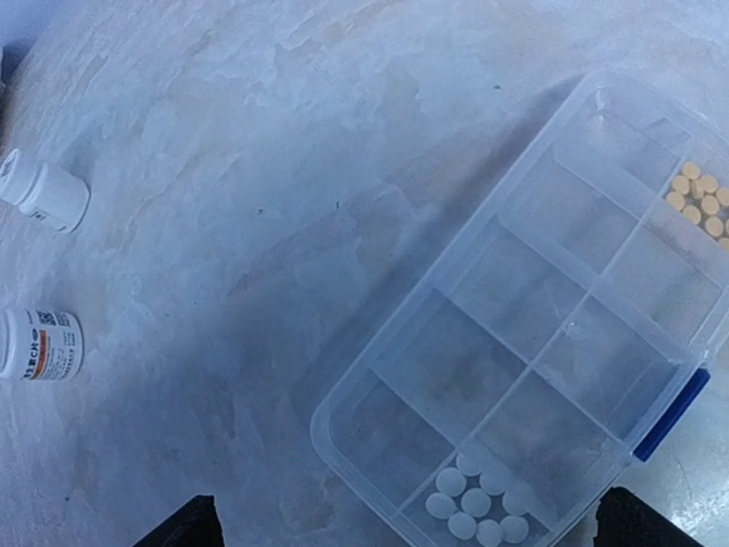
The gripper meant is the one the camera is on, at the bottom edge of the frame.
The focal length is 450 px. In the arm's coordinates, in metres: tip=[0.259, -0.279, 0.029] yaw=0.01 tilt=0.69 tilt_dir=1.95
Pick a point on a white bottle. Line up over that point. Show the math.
White bottle: at (40, 340)
Spot straight below the gripper: (433, 497)
Error right in the picture ≈ -0.169 m
Error up in the picture ≈ 0.048 m
Picture right, in the arm's axes = (cos(yaw), sin(yaw)) = (cos(0.01), sin(0.01)) = (1.000, 0.010)
Picture up, in the arm's axes = (-sin(yaw), cos(yaw)) = (-0.010, 1.000)
Move = error right · picture right + error up · picture up = -0.169 · (1.000, 0.010) + 0.048 · (-0.010, 1.000) = (-0.169, 0.046) m
New position = tip + move = (0.259, -0.279) + (-0.169, 0.046) = (0.090, -0.233) m
Distance to move = √((-0.169)² + 0.046²) = 0.175 m
Lined up already (within 0.02 m)? 0.175 ≥ 0.02, so no
